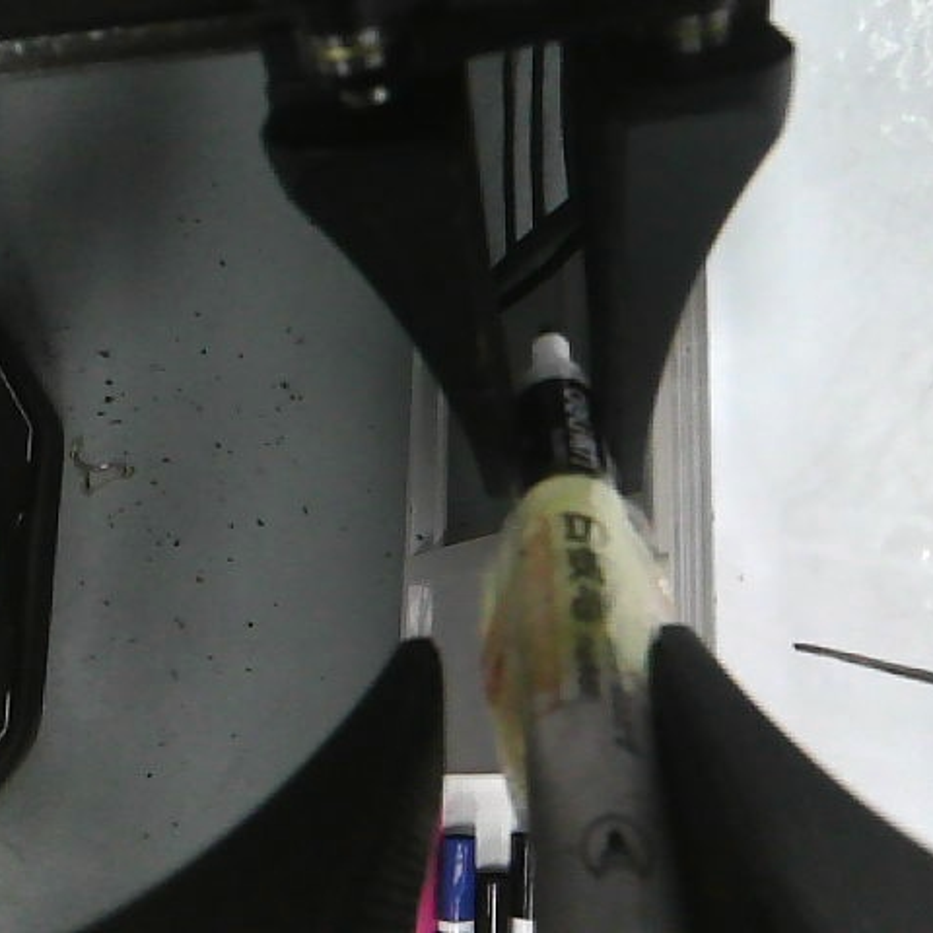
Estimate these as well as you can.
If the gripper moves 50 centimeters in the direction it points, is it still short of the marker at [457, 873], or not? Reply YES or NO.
NO.
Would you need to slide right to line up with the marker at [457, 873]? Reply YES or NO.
NO.
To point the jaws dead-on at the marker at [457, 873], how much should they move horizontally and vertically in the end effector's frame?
Left 3.4 centimeters / down 22.9 centimeters.
